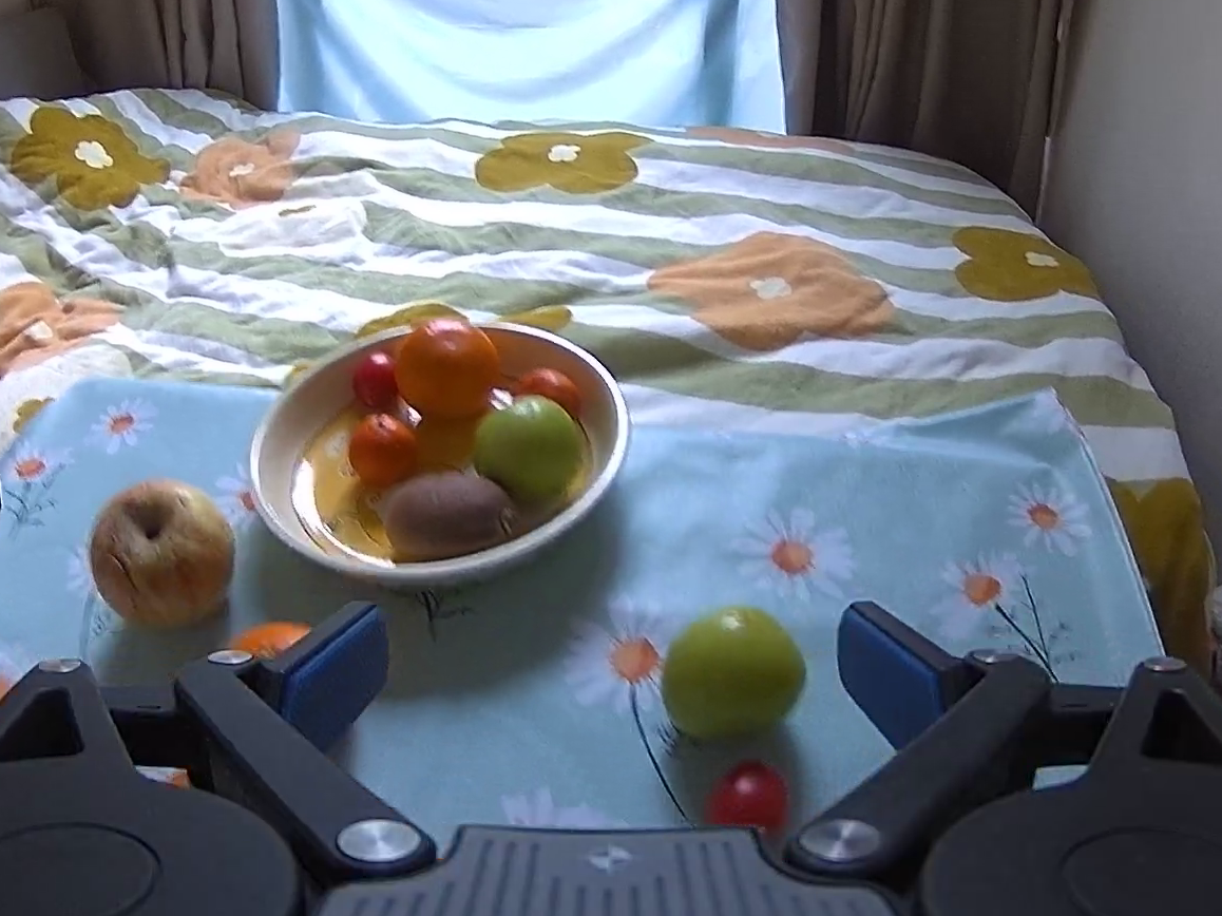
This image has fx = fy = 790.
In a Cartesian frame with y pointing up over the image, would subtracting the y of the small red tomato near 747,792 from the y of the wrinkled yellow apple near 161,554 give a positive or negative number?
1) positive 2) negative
1)

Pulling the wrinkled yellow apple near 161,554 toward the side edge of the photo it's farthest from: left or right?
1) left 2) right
2)

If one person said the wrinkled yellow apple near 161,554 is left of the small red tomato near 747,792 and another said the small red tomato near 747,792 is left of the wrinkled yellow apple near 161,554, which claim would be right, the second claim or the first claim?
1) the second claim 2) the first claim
2)

